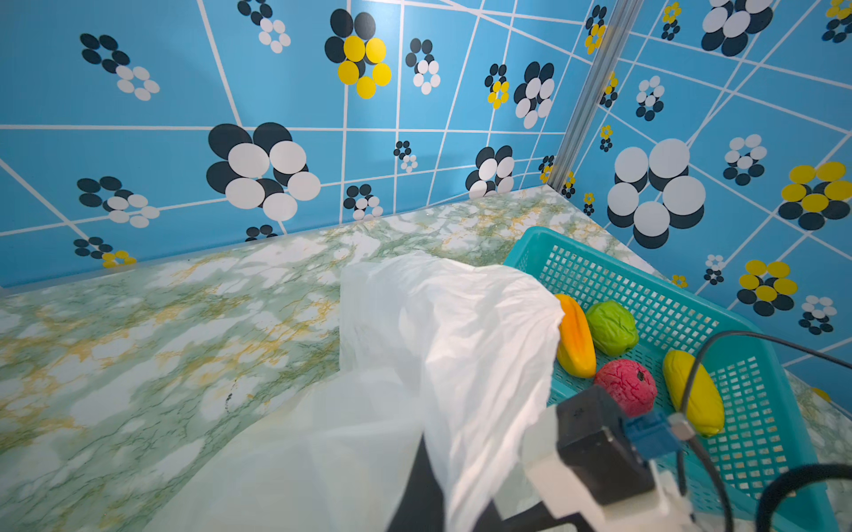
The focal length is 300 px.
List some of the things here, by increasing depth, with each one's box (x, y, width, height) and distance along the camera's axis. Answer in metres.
1. teal plastic basket: [505, 227, 333, 305]; 0.324 m
2. pink round fruit: [594, 359, 64, 58]; 0.365 m
3. yellow mango: [663, 350, 62, 87]; 0.365 m
4. yellow mango: [556, 294, 40, 84]; 0.413 m
5. green cabbage: [586, 301, 53, 56]; 0.429 m

